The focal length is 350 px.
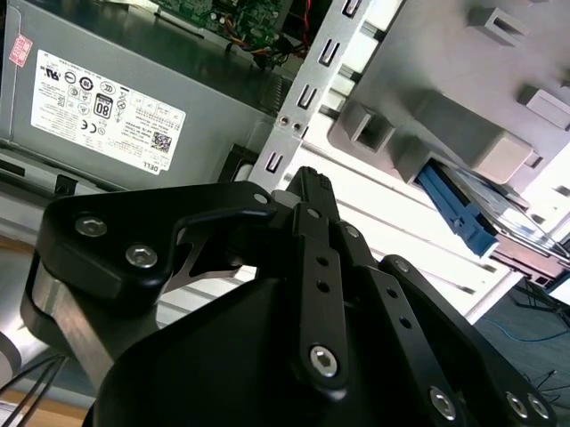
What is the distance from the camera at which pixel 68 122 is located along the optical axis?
0.629 feet

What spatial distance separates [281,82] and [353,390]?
0.865ft

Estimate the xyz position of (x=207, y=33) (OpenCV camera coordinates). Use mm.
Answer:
(-67, -154, 302)

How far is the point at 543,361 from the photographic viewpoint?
5.674 feet

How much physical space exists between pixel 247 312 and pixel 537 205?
0.431 meters

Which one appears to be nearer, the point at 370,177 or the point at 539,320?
the point at 370,177

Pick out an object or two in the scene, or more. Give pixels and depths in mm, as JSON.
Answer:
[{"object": "power-supply box", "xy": [134, 99], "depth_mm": 185}]

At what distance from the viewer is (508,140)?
0.206 metres

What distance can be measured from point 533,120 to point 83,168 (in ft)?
1.271

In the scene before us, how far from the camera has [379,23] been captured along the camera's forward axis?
1.000 feet

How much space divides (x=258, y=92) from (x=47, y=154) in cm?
12.9

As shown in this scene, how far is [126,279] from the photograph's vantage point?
0.069 meters

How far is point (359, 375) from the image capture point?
73 mm

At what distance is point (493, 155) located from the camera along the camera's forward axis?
0.692ft

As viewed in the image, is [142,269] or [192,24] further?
[192,24]

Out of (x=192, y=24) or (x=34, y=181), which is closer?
(x=34, y=181)

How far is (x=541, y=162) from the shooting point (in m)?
0.349

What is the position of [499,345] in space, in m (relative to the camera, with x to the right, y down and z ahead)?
(1.033, 0.645, 1.675)
